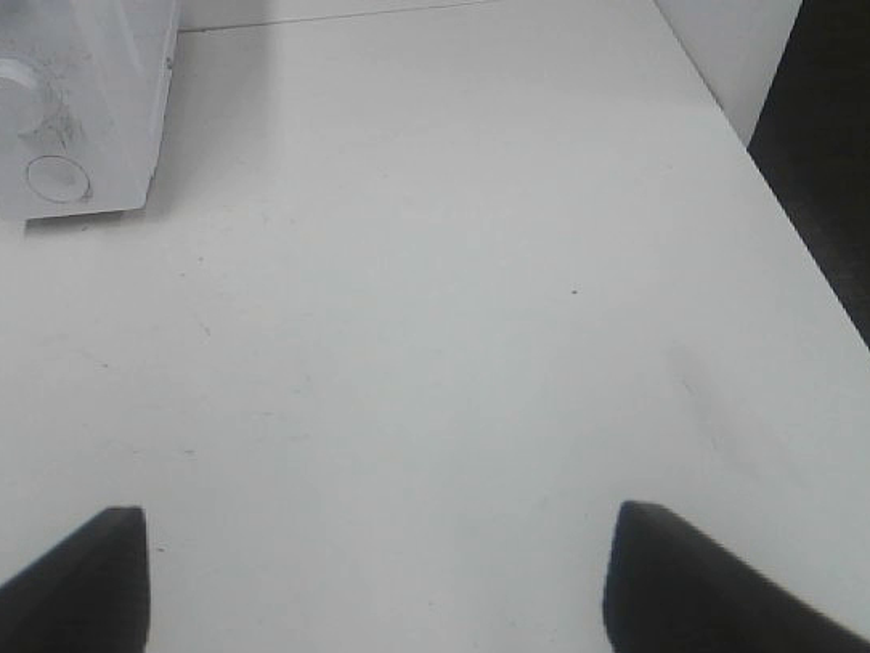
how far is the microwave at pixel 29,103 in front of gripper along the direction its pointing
35.5cm.
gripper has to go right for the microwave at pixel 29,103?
No.
